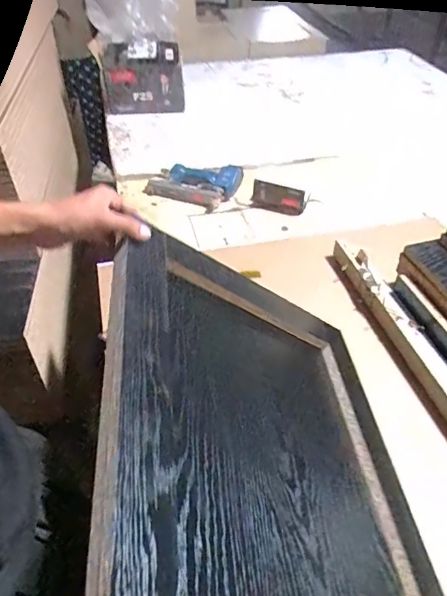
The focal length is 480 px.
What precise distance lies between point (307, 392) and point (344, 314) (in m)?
0.308

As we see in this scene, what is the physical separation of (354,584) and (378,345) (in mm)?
468

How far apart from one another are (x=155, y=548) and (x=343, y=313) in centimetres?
66.4

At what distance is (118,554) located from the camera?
0.310 meters

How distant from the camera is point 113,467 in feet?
1.167

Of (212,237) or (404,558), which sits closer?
(404,558)

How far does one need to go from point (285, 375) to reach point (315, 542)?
22.4 cm

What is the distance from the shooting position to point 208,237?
111.0cm

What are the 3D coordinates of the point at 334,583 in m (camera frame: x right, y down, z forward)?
(0.103, 0.264, 0.440)

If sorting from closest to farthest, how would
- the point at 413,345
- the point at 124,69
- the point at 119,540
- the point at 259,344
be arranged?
1. the point at 119,540
2. the point at 259,344
3. the point at 413,345
4. the point at 124,69

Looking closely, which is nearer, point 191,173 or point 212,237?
point 212,237

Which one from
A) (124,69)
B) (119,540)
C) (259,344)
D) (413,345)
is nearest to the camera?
(119,540)

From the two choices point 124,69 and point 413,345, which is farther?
point 124,69

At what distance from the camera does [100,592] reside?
29.7 cm

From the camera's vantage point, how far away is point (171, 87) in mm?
1580

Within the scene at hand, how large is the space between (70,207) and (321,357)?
41.0cm

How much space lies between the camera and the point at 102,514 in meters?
0.330

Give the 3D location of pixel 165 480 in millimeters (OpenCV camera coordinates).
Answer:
(-45, 142, 370)

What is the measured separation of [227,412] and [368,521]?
209 millimetres

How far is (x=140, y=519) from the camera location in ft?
1.106

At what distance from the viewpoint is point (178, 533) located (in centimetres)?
35.5

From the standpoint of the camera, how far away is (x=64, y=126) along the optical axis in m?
1.575

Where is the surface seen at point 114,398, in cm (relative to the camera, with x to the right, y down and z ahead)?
(-9.2, 8.5, 39.9)
